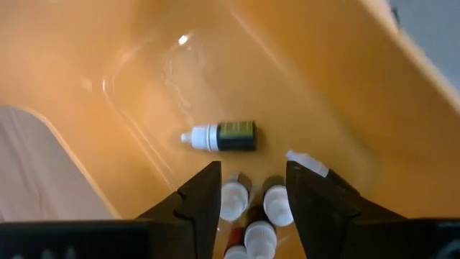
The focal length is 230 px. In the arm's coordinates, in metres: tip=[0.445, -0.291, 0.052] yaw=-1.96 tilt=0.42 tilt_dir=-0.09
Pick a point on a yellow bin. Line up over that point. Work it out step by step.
Yellow bin: at (345, 79)
Where the gripper would land: (258, 161)
Offset right in the picture ≈ 0.044 m
Offset up in the picture ≈ 0.044 m
Picture right, in the arm's axes = (cos(yaw), sin(yaw)) = (cos(-1.96), sin(-1.96)) = (-0.379, -0.925)
Picture up, in the arm's axes = (-sin(yaw), cos(yaw)) = (0.925, -0.379)
Move = offset right × picture right + offset up × picture up = 0.044 × (-0.379, -0.925) + 0.044 × (0.925, -0.379) = (0.024, -0.057) m
New position = tip + move = (0.445, -0.291) + (0.024, -0.057) = (0.469, -0.348) m
Length of the move = √(0.024² + (-0.057)²) = 0.062 m
Already lined up (within 0.02 m)? 0.062 ≥ 0.02, so no
